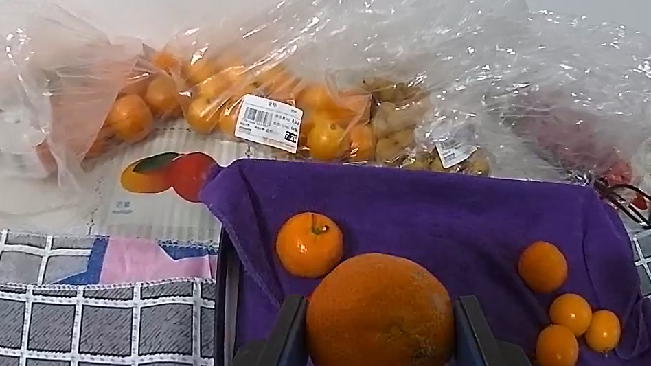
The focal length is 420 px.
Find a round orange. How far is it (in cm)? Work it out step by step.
Location: (309, 242)
Endpoints: (275, 242), (342, 247)
Span in pixels = sqrt((342 - 275)^2 + (247 - 242)^2) = 67 px
Actual span ≈ 4.3 cm
Depth = focal length * actual span / span in pixels = 420 * 4.3 / 67 = 27.0 cm
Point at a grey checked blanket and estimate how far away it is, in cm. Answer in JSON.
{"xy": [148, 340], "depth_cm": 21.9}
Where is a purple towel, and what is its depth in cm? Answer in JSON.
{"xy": [461, 226], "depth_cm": 34.0}
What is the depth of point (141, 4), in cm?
31.8
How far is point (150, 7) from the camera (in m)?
0.323
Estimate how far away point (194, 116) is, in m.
0.328
